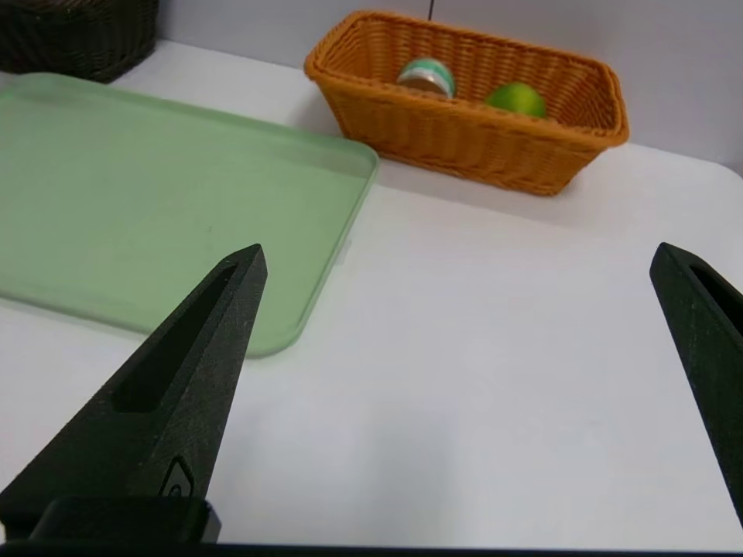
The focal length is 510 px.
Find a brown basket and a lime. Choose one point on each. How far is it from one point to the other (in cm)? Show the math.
Brown basket: pixel (518, 152), depth ≈ 45.8 cm
Lime: pixel (514, 97), depth ≈ 49.0 cm
Gap in the image plane ≈ 6.2 cm
Depth gap = 49.0 - 45.8 = 3.2 cm
Distance = sqrt(gap in the image plane^2 + depth gap^2) = sqrt(6.2^2 + 3.2^2) = 7.0 cm
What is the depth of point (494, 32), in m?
0.561
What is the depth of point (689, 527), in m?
0.281
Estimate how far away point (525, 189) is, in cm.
50.2
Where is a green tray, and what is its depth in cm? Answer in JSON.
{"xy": [94, 186], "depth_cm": 41.3}
